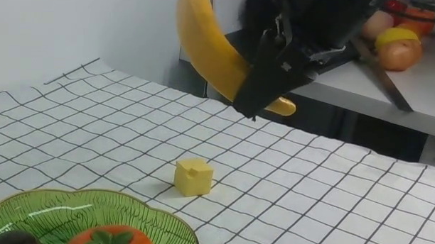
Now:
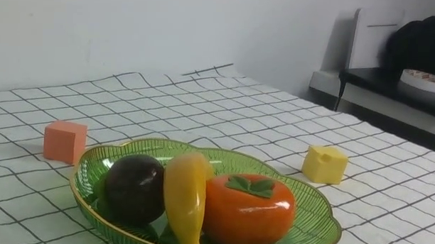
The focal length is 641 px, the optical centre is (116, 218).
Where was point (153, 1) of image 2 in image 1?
[6, 20]
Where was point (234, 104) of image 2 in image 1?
[105, 110]
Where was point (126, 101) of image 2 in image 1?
out of view
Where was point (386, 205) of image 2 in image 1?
[252, 209]
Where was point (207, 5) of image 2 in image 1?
[62, 10]
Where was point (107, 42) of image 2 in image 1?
out of view
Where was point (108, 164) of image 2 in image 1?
out of view
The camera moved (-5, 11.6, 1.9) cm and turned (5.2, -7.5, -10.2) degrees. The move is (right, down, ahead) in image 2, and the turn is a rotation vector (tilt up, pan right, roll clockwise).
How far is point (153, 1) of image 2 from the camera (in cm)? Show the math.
In image 1: (6, 20)
Lens distortion: small
Without the rotation = (6, 20) rotated by (-5.2, 7.5, 10.2) degrees = (122, 75)
Parallax in y = 75 - 1 = 74 px
Pixels from centre = 75 - 218 = -143 px
Depth = (focal length * move down - pixels from centre * move ahead) / parallax = (641 * 11.6 - (-143) * 1.9) / 74 = (7435.6 - (-271.7)) / 74 = 7707.3 / 74 = 104.2 cm
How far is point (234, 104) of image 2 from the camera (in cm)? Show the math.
In image 1: (105, 110)
Lens distortion: small
Without the rotation = (105, 110) rotated by (-5.2, 7.5, 10.2) degrees = (203, 175)
Parallax in y = 175 - 104 = 71 px
Pixels from centre = 175 - 218 = -43 px
Depth = (focal length * move down - pixels from centre * move ahead) / parallax = (641 * 11.6 - (-43) * 1.9) / 71 = (7435.6 - (-81.7)) / 71 = 7517.3 / 71 = 105.9 cm
